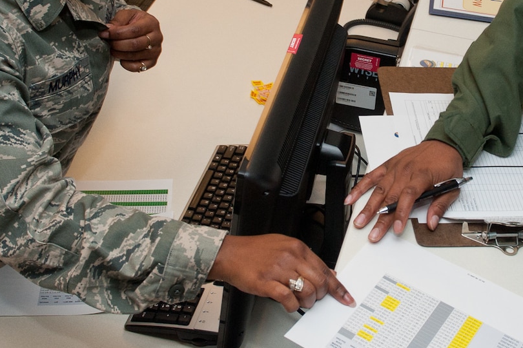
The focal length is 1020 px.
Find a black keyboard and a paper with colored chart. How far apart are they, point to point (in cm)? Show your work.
Black keyboard: pixel (214, 294), depth ≈ 125.2 cm
Paper with colored chart: pixel (440, 339), depth ≈ 104.2 cm
Difference in the image plane ≈ 26.5 cm
Depth difference = 125.2 - 104.2 = 21.0 cm
Straight-line distance = sqrt(difference in the image plane^2 + depth difference^2) = sqrt(26.5^2 + 21.0^2) = 33.8 cm
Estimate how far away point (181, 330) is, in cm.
120.1
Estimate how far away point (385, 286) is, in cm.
108.4
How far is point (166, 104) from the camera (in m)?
1.587
